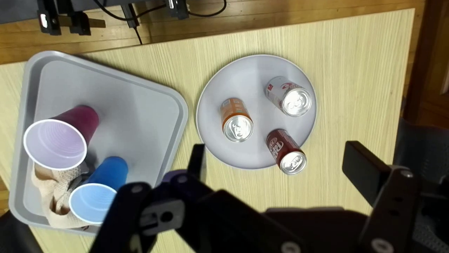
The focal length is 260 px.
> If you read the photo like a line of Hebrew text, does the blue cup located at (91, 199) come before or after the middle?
after
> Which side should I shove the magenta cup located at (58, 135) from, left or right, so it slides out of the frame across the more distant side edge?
left
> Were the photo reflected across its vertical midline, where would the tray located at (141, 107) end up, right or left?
right
